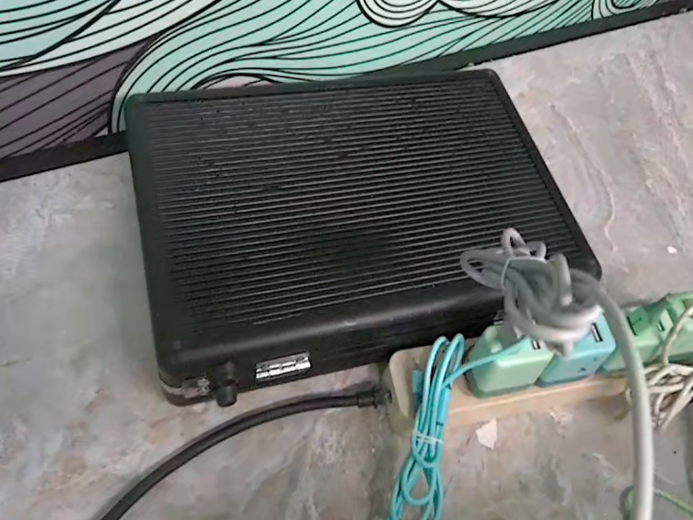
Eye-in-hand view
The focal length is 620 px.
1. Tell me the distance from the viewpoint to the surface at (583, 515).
385mm
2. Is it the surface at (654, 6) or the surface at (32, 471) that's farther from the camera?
the surface at (654, 6)
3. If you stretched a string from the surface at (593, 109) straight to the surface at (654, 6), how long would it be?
263mm
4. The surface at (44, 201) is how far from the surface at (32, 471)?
185mm
